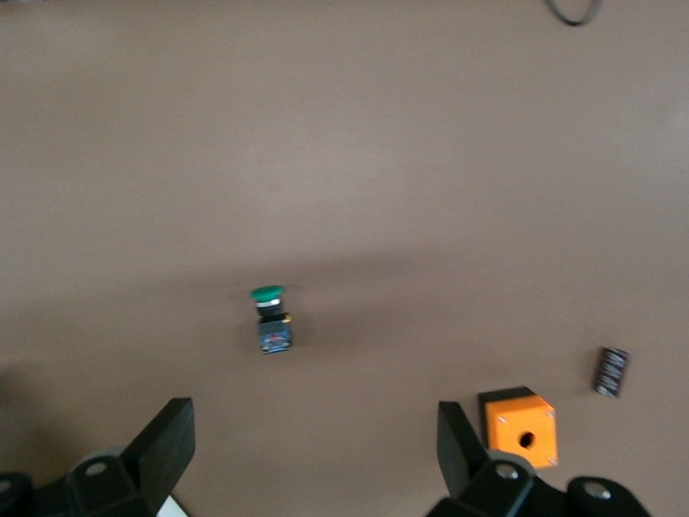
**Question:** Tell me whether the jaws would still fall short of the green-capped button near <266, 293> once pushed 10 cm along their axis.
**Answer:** Yes.

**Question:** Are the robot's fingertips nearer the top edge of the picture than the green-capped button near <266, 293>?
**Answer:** No.

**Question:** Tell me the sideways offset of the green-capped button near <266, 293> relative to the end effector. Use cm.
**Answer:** Left: 8.3 cm.

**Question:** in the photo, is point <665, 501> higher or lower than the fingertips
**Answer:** Lower.

